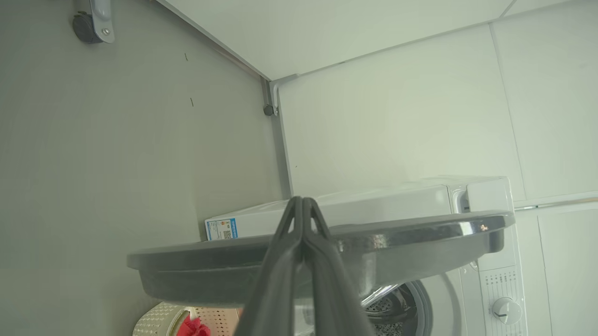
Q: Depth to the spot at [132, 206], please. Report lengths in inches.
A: 20.3 in.
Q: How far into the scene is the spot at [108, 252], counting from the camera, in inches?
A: 17.6 in.
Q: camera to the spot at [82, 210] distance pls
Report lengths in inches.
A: 16.5 in.
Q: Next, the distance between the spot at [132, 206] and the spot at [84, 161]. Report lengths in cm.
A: 13.4 cm.
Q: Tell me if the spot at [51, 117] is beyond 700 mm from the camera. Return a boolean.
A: False
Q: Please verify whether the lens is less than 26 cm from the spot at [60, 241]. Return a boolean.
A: False
